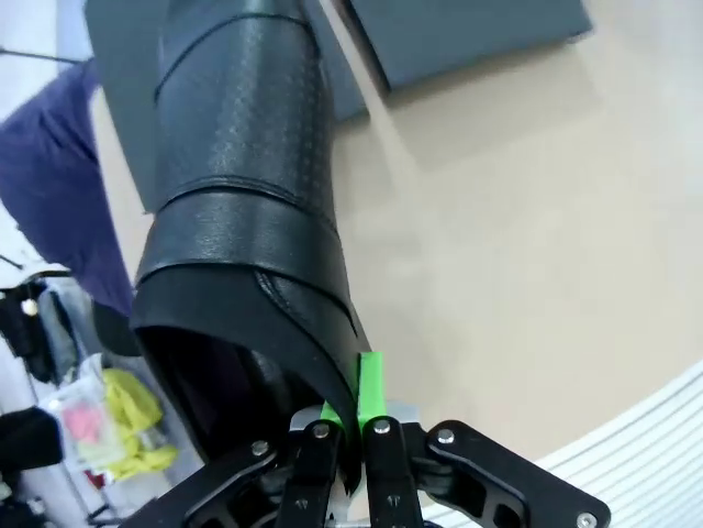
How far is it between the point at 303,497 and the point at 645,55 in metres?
0.524

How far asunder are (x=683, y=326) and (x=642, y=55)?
0.311 metres

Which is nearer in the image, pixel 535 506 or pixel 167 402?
pixel 535 506

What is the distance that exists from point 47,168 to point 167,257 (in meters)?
0.836

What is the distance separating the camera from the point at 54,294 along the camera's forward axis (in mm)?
1256

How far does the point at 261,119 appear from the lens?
12.7cm

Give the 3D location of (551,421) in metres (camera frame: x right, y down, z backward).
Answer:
(0.198, 0.151, -0.344)

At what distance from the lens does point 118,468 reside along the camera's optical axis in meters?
1.203

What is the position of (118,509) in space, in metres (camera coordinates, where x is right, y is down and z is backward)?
(-1.059, 1.080, -1.348)

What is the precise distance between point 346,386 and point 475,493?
0.048 meters

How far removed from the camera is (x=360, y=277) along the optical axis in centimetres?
36.7

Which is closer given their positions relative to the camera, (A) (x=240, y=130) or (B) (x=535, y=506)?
(B) (x=535, y=506)

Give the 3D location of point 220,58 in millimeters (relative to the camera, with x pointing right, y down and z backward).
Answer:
(-51, -81, -133)

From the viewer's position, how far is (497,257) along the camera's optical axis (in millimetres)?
352

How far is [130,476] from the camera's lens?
1.202 metres

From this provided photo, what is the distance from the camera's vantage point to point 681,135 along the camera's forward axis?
323mm

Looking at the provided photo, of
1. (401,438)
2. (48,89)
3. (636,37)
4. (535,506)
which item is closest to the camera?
(535,506)

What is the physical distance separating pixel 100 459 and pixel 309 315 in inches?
64.09

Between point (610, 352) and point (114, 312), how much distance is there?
1.047 m

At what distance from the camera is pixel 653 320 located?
33.2cm

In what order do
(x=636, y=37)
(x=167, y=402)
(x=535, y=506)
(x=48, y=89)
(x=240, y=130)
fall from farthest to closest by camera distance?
(x=167, y=402) > (x=48, y=89) > (x=636, y=37) > (x=240, y=130) > (x=535, y=506)

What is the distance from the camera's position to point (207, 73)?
0.435 feet
